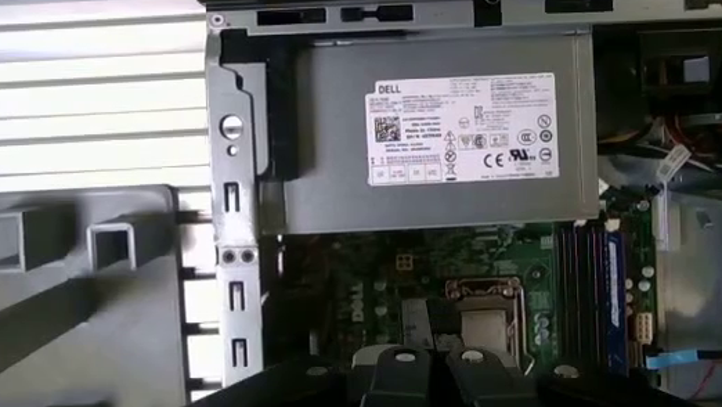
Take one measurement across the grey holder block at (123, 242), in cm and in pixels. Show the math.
True size ≈ 5.5 cm
Edges: (88, 245), (173, 239)
Apparent size = √((173 − 88)² + (245 − 239)²) = 85 px
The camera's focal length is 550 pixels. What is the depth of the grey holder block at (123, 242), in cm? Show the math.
Depth = focal length × true size / apparent size = 550 × 5.5 / 85 = 35.6 cm
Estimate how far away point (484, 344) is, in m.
0.362
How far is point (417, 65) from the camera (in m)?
0.223
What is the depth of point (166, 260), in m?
0.376
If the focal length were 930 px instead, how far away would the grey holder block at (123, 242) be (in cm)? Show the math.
Depth = focal length × true size / apparent size = 930 × 5.5 / 85 = 60.2 cm
